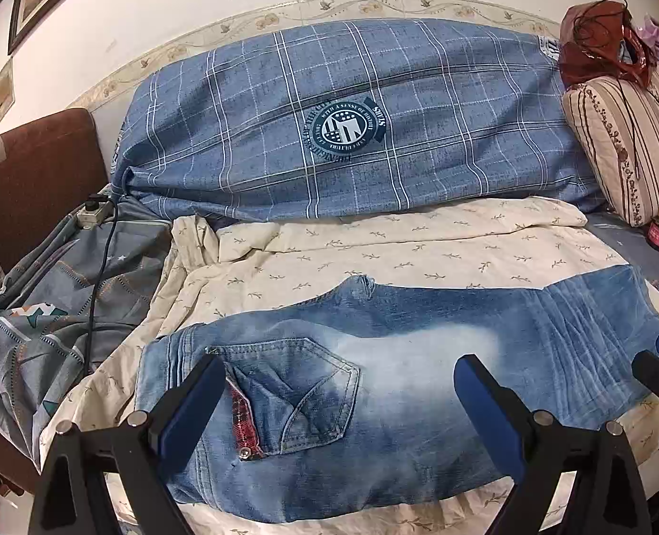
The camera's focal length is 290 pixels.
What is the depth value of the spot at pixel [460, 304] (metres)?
0.276

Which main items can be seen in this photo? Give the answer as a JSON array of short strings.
["folded blue jeans", "blue plaid fabric", "patterned cream sheet", "striped cushion", "dark red bag", "grey patterned fabric", "black cable", "black and blue gripper fingers"]

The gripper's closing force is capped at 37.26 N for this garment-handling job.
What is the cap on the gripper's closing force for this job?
The closing force is capped at 37.26 N.

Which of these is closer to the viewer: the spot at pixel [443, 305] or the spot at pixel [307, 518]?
spot at pixel [307, 518]

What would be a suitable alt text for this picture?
Folded blue denim jeans lie on a patterned cream sheet, with black and blue gripper fingers in the foreground.

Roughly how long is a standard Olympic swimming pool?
50 metres

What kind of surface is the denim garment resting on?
It is resting on a cream sheet with a small printed pattern, spread over a piece of furniture.

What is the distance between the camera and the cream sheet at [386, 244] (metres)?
0.444

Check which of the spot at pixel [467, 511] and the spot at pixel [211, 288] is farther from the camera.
spot at pixel [211, 288]

